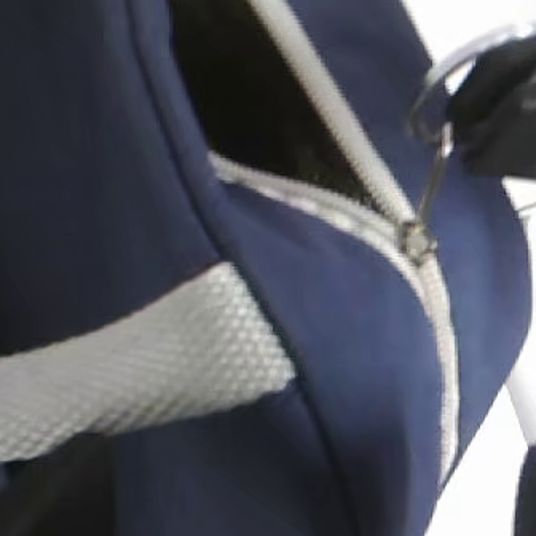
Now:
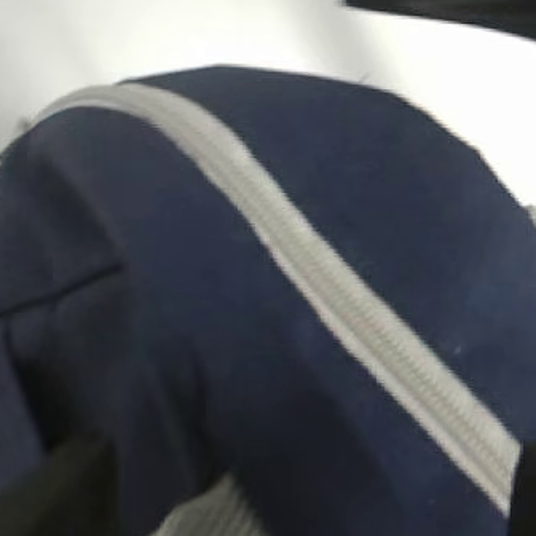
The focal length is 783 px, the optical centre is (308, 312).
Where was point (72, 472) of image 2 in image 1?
on the gripper
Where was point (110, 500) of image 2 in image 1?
on the gripper
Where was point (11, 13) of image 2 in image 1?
out of view
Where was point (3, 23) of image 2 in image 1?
out of view
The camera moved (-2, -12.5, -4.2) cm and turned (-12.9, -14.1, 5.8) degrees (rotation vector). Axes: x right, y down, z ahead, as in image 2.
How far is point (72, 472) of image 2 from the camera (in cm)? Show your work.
In image 1: it moves with the camera, so can't triangulate
Depth ≈ 10.0 cm
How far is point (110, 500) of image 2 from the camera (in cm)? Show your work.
In image 1: it moves with the camera, so can't triangulate
Depth ≈ 10.7 cm
